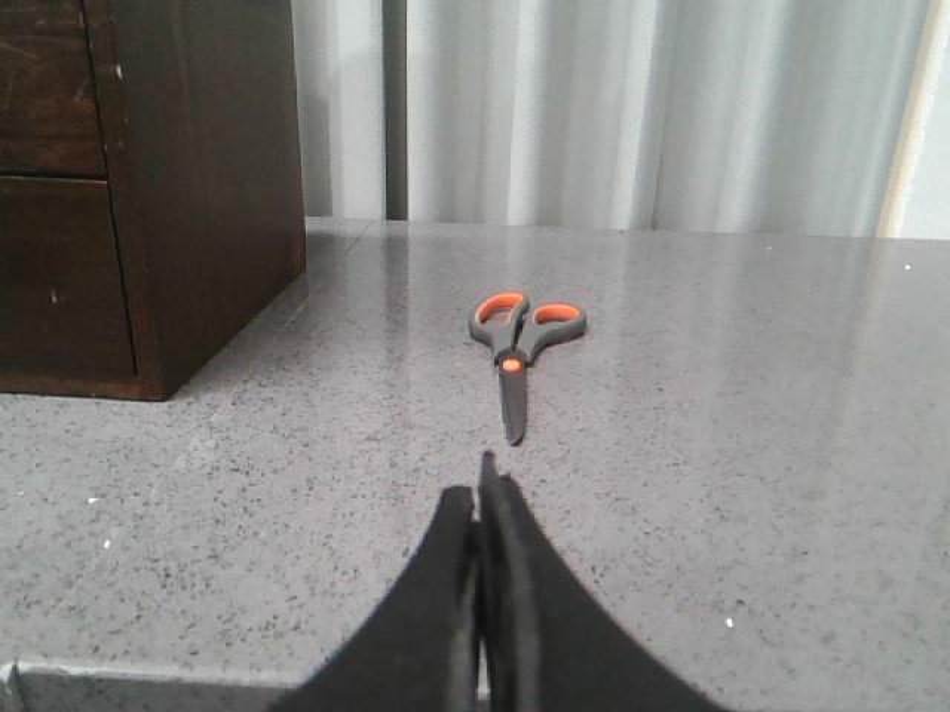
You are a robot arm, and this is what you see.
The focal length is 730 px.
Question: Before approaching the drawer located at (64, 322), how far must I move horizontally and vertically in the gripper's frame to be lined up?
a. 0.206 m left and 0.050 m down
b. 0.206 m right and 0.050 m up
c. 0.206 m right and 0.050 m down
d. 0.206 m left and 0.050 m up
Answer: a. 0.206 m left and 0.050 m down

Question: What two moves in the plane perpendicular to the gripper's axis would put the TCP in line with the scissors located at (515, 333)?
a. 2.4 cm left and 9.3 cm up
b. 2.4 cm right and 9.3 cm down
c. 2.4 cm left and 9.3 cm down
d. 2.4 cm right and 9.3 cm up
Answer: b. 2.4 cm right and 9.3 cm down

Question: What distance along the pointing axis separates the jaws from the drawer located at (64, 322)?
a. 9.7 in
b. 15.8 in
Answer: a. 9.7 in

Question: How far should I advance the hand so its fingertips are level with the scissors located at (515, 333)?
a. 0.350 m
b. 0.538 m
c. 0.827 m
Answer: a. 0.350 m

